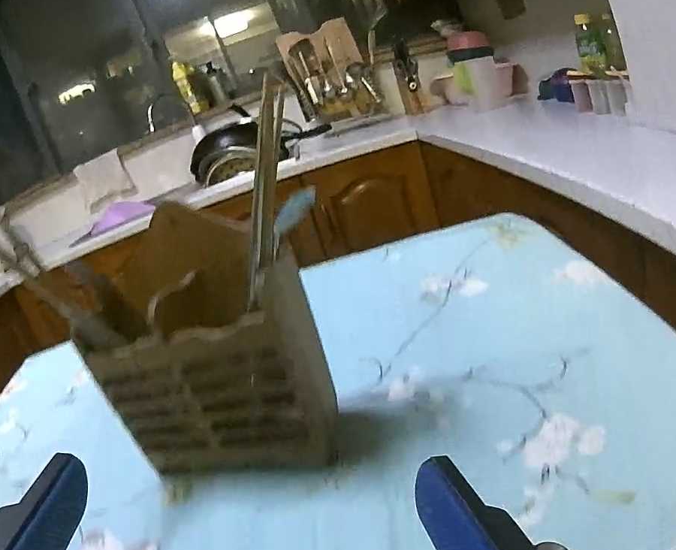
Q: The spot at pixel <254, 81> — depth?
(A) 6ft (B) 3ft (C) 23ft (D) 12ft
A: A
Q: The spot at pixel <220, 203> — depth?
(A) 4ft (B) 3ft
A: A
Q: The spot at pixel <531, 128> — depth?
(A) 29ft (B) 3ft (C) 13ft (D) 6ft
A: B
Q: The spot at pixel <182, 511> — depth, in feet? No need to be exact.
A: 1ft
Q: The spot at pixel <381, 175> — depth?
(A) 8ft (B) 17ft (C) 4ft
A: C
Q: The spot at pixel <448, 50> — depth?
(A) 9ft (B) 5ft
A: B
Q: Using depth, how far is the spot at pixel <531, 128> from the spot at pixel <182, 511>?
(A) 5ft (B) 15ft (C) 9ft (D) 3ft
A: D
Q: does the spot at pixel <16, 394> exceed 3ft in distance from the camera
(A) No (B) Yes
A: A
